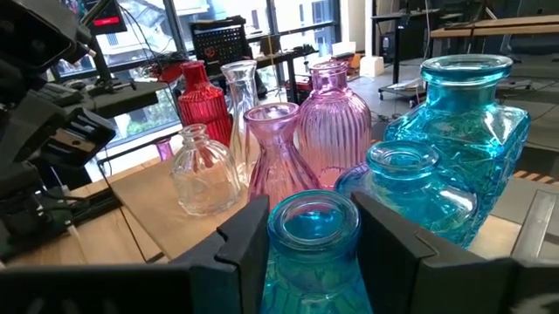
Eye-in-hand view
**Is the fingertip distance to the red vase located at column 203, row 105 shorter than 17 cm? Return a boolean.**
false

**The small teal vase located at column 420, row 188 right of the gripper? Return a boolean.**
true

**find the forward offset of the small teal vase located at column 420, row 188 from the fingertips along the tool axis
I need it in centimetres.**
around 2 cm

